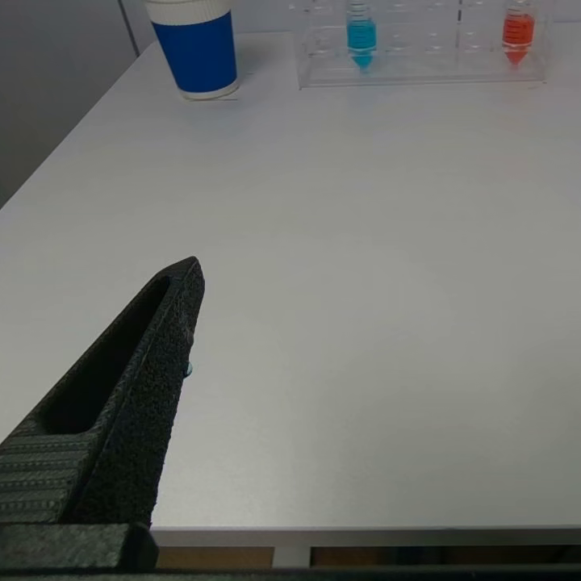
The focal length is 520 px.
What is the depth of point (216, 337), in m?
0.279
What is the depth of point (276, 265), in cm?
31.9
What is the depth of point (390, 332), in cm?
27.6
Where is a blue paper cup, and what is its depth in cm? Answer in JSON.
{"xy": [213, 61], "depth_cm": 47.6}
